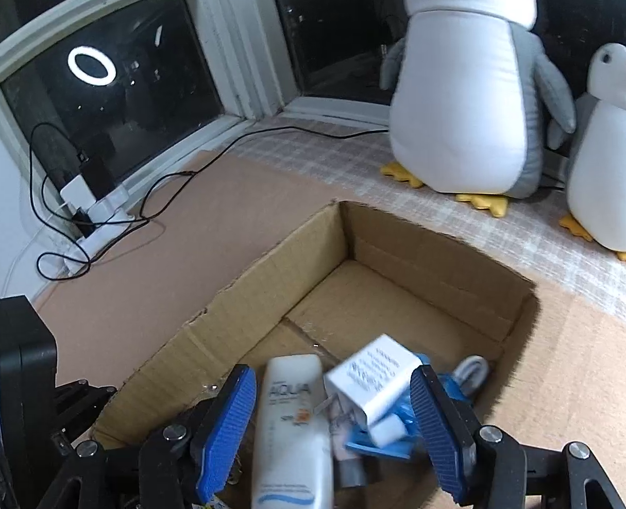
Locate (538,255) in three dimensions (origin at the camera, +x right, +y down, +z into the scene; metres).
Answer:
(0.206, -0.004, 0.240)

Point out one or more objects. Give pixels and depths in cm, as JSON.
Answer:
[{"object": "white lotion tube", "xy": [291, 440], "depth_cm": 15.4}, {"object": "power strip", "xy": [102, 232], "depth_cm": 39.6}, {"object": "open cardboard box", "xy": [439, 260], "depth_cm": 20.4}, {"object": "white power adapter", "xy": [374, 378], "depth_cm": 15.9}]

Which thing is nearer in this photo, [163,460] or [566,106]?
[163,460]

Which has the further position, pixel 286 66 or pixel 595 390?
pixel 286 66

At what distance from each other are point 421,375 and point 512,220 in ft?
0.833

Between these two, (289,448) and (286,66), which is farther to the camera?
(286,66)

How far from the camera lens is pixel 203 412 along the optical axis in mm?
83

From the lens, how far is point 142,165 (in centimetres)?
51.2

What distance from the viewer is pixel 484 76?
0.214 m

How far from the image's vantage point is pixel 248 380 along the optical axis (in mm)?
107

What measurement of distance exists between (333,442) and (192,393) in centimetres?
11.5

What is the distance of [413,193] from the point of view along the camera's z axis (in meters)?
0.331

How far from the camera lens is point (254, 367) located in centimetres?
22.5

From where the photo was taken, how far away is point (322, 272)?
10.32 inches

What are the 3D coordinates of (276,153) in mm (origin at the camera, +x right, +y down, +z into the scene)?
(-56, -155, 467)

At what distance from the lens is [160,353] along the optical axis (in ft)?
0.590

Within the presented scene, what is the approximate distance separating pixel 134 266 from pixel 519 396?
41.9 cm

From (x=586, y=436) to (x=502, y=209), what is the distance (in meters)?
0.227
